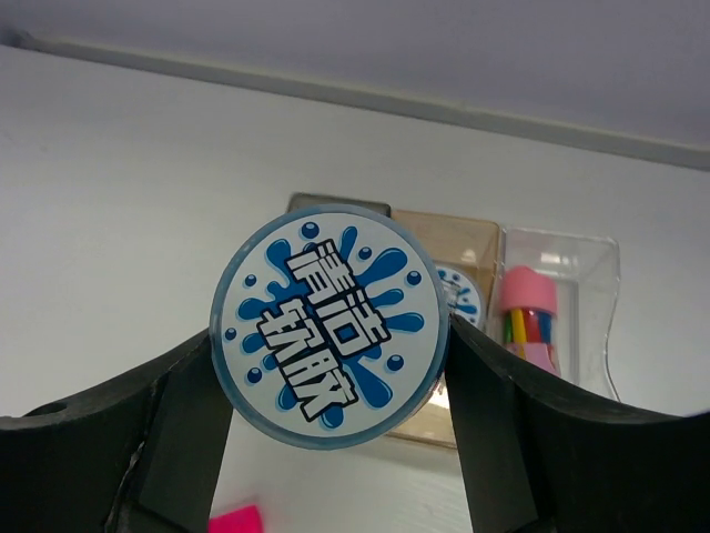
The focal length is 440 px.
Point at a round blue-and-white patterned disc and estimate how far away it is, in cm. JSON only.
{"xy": [328, 321], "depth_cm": 11.2}
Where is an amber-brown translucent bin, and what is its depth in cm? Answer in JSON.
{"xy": [464, 243], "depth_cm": 34.1}
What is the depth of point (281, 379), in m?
0.109
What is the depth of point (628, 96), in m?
0.409
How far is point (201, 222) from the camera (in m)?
0.432
